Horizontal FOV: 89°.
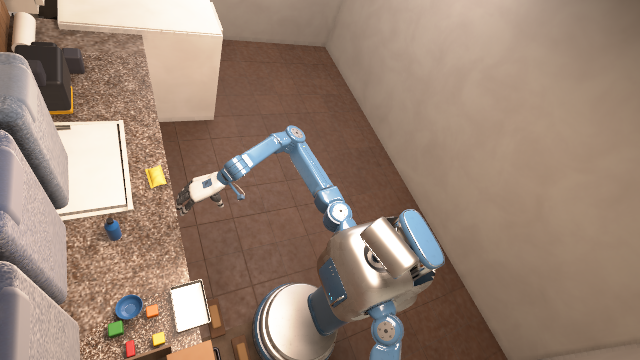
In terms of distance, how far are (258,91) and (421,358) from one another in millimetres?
3161

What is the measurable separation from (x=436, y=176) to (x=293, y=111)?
1762 mm

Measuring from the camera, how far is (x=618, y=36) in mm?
1967

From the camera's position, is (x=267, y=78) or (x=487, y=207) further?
(x=267, y=78)

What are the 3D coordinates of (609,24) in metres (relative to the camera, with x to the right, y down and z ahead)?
(1.785, -0.959, 1.995)

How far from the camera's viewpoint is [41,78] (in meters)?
1.538

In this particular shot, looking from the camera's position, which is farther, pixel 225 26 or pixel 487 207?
pixel 225 26

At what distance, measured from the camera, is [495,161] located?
9.039 ft

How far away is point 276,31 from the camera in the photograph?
4.329 meters

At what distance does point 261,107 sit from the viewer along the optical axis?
3670 mm

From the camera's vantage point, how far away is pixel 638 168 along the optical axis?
196.7 centimetres

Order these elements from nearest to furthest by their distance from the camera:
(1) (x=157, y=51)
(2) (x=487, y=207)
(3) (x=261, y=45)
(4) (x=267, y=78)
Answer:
(1) (x=157, y=51), (2) (x=487, y=207), (4) (x=267, y=78), (3) (x=261, y=45)

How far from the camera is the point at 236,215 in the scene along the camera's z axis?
110.77 inches

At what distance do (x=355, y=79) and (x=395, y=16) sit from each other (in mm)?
960

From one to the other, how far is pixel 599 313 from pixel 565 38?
6.257 ft

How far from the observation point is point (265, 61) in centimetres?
417.0

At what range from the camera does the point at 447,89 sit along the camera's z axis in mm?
3077

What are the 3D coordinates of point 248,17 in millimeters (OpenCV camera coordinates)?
(-888, -2018, 4019)

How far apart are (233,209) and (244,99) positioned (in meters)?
1.426

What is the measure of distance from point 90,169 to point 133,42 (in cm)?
113.1

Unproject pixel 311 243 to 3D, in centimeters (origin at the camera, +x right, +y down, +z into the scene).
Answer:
(-7.6, 56.9, 290.3)

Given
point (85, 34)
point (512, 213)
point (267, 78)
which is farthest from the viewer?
point (267, 78)
